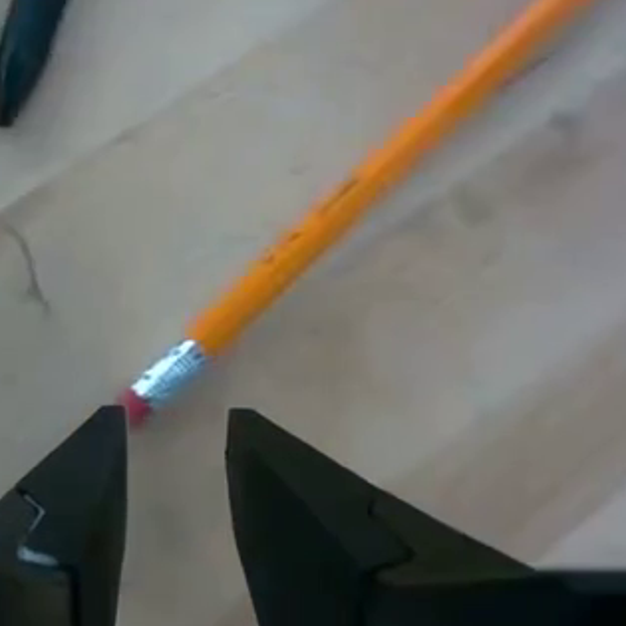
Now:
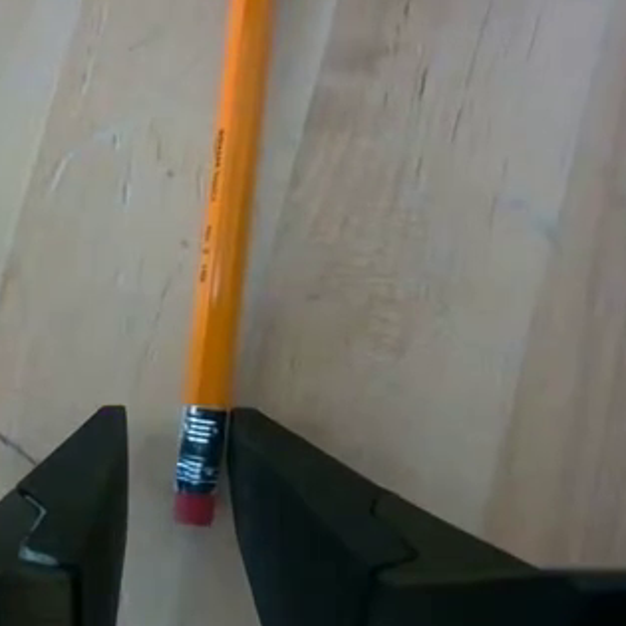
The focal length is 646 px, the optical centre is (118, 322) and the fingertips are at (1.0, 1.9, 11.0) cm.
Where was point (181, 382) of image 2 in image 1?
[190, 315]
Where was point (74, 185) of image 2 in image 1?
[226, 116]
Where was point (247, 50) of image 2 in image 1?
[425, 132]
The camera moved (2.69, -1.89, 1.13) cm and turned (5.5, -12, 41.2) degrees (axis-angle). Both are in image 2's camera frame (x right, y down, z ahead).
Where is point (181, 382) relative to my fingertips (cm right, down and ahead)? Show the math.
In image 1: (190, 315)
Lens distortion: small
With the camera's turn undone = (190, 315) rotated by (-5.5, 12, -41.2) degrees = (319, 277)
Disparity in x = 319 − 181 = 138 px
Pixels from centre = 319 − 118 = 201 px
Depth = (focal length × move right − pixels from centre × move ahead) ÷ disparity = (646 × 2.69 − 201 × 1.13) ÷ 138 = (1737.74 − 227.13) ÷ 138 = 1510.61 ÷ 138 = 10.9 cm
Right of the camera = (x − centre x) × depth ÷ focal length = (181 − 118) × 10.9 ÷ 646 = 1.1 cm
Down from the camera = (y − centre y) × depth ÷ focal length = (382 − 322) × 10.9 ÷ 646 = 1.0 cm
Offset = (right, down, depth) − fingertips = (1.1, 1.0, 10.9) − (1.0, 1.9, 11.0) = (0.1, -0.9, -0.1) cm
Between the fingers? yes
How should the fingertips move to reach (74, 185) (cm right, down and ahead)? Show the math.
In image 1: (226, 116)
Lens distortion: small
With the camera's turn undone = (226, 116) rotated by (-5.5, 12, -41.2) degrees = (209, 106)
Disparity in x = 209 − 74 = 135 px
Pixels from centre = 209 − 118 = 91 px
Depth = (focal length × move right − pixels from centre × move ahead) ÷ disparity = (646 × 2.69 − 91 × 1.13) ÷ 135 = (1737.74 − 102.83) ÷ 135 = 1634.91 ÷ 135 = 12.1 cm
Right of the camera = (x − centre x) × depth ÷ focal length = (74 − 118) × 12.1 ÷ 646 = -0.8 cm
Down from the camera = (y − centre y) × depth ÷ focal length = (185 − 322) × 12.1 ÷ 646 = -2.6 cm
Offset = (right, down, depth) − fingertips = (-0.8, -2.6, 12.1) − (1.0, 1.9, 11.0) = (-1.8, -4.5, 1.1) cm
Between the fingers? no
